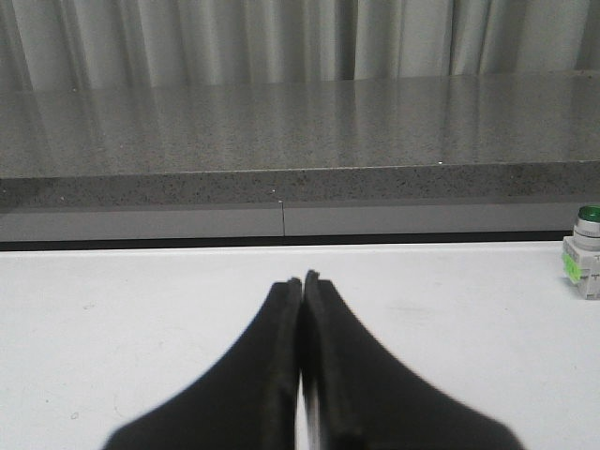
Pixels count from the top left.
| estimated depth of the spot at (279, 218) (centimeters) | 54.3 |
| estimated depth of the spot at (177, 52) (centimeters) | 111.2 |
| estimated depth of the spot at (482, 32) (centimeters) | 103.1 |
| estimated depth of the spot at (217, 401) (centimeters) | 6.7 |
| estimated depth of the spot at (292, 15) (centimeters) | 106.4 |
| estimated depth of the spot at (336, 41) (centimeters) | 105.8 |
